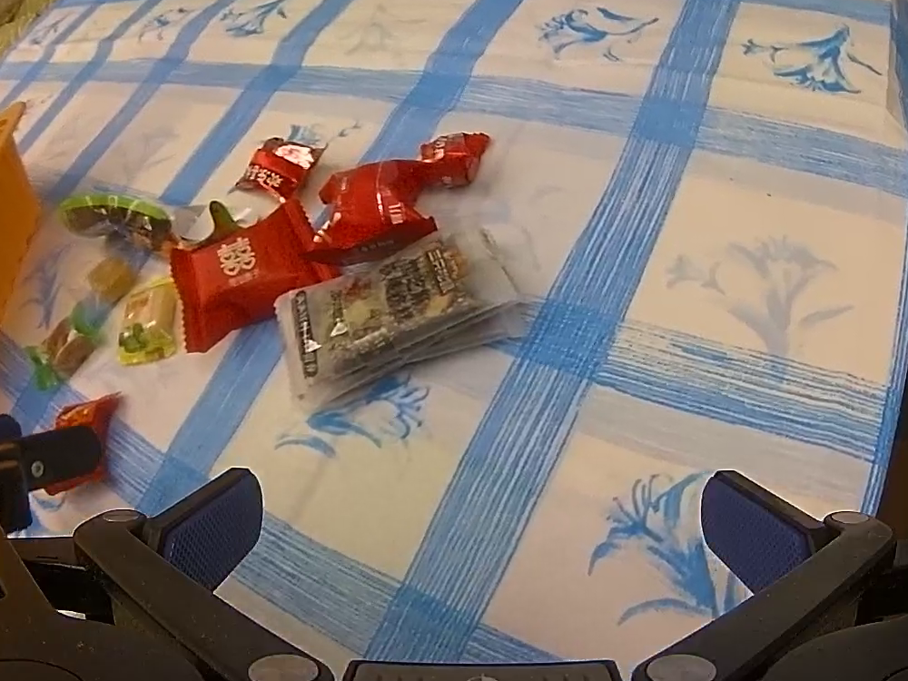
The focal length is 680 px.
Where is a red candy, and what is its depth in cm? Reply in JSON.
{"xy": [228, 281], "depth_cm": 25.7}
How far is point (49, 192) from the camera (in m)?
0.390
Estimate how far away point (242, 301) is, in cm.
26.1
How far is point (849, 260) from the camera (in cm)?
21.9
